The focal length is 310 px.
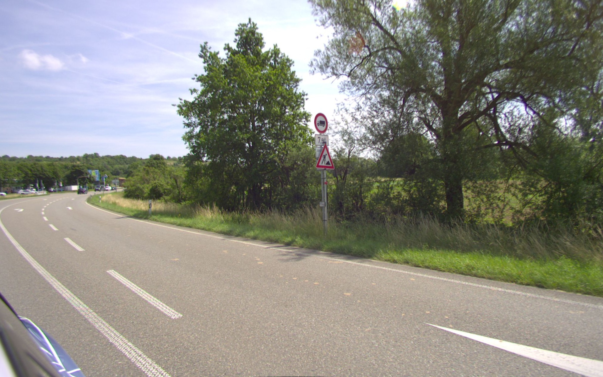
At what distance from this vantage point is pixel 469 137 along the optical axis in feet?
38.4

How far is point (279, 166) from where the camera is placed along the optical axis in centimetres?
2125

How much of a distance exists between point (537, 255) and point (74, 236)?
1345 centimetres

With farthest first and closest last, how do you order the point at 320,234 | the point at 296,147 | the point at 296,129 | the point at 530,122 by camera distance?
the point at 296,129, the point at 296,147, the point at 530,122, the point at 320,234

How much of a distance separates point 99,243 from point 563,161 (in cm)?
1563

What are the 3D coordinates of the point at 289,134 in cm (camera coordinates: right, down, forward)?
(-50, -326, 1992)

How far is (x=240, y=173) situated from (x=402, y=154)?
1704 cm

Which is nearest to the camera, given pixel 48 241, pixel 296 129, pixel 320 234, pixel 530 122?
pixel 320 234

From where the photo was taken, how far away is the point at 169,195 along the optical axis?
35101 millimetres

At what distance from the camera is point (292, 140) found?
794 inches

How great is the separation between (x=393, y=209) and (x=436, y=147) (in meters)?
4.14

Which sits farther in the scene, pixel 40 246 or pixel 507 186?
pixel 507 186

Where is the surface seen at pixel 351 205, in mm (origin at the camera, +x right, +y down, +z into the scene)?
(2943, 946, 16745)

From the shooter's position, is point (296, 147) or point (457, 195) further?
point (296, 147)

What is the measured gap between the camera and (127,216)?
2042 cm

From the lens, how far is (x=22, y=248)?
338 inches

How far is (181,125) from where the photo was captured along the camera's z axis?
23291mm

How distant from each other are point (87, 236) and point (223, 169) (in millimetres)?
13957

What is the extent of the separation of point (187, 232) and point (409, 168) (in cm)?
1013

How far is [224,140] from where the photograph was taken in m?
19.9

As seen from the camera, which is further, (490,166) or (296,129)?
(296,129)

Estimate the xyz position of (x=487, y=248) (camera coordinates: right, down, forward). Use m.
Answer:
(4.28, 1.33, 7.04)

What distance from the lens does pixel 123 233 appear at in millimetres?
11441
